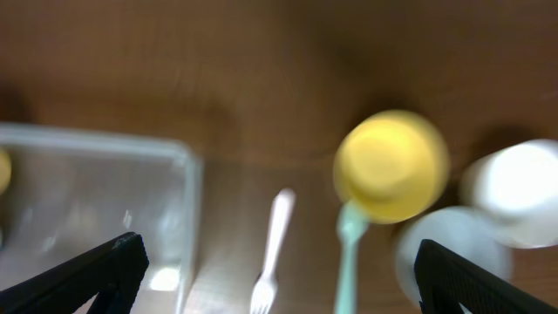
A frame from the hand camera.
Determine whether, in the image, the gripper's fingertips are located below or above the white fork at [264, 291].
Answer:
above
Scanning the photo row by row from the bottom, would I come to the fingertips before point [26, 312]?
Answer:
no
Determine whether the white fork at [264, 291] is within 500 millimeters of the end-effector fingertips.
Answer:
yes
